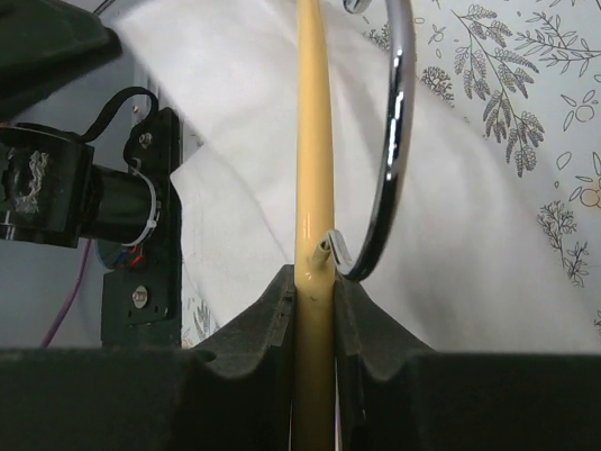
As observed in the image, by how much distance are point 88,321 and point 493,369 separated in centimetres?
49.2

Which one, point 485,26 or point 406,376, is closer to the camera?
point 406,376

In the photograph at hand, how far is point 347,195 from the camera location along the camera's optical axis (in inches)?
6.74

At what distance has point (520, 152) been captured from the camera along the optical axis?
0.716ft

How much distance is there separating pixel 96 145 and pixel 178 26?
0.348m

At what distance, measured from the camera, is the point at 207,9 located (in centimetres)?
22.2

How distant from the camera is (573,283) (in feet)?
0.637

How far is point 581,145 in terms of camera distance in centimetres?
20.1

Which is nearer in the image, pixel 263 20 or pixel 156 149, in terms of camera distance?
pixel 263 20

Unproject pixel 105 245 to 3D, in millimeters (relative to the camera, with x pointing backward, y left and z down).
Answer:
(-459, 199, 21)

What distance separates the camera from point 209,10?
22.2 centimetres

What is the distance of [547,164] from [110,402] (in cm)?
22.6

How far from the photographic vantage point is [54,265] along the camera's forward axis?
52.9cm

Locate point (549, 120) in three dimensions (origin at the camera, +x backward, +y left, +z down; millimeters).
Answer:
(-212, -124, -52)

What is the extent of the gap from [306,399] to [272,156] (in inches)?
4.62

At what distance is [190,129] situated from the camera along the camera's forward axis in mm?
404

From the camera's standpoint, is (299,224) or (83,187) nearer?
(299,224)

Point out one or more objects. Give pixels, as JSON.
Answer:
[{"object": "yellow hanger", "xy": [310, 134]}]
